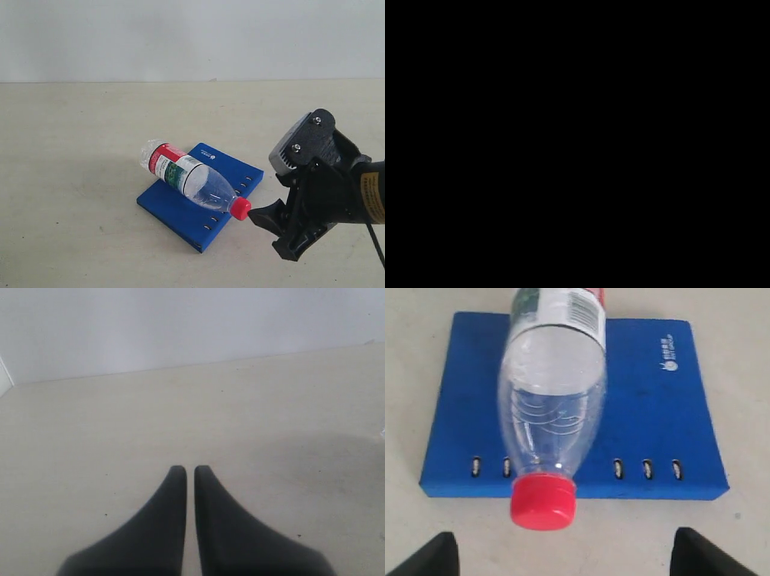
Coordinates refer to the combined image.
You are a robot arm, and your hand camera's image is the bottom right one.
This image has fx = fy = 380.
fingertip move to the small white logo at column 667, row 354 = 3.1 inches to the right, 1.8 inches up and 7.6 inches forward
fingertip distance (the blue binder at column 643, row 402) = 6.6 inches
